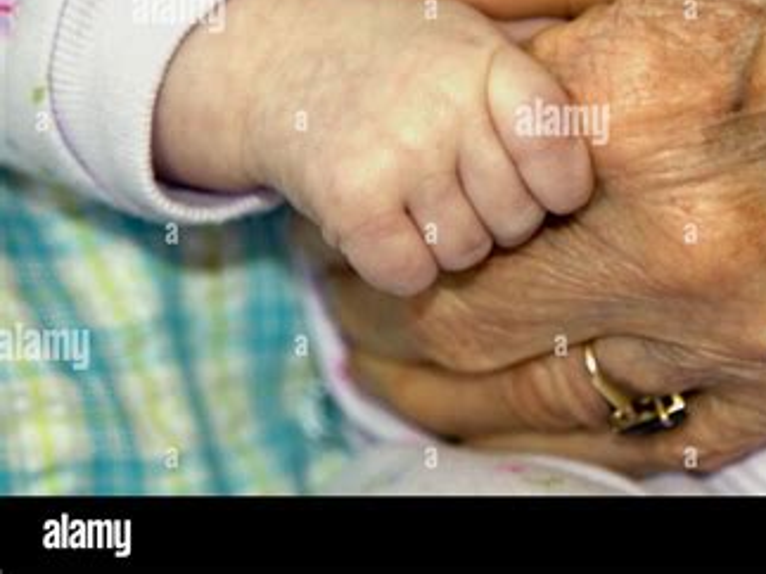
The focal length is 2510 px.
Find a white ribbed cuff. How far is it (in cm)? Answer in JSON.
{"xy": [141, 53], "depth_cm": 39.9}
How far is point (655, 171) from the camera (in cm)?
38.8
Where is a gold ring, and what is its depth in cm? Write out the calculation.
Location: (636, 404)
Endpoints: (586, 368), (674, 425)
Size in pixels = √((674 − 586)² + (425 − 368)²) = 105 px
Physical size ≈ 1.7 cm
Depth = focal length × physical size ÷ size in pixels = 2510 × 1.7 ÷ 105 = 40.6 cm
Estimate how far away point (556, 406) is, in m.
0.426
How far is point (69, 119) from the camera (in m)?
0.406
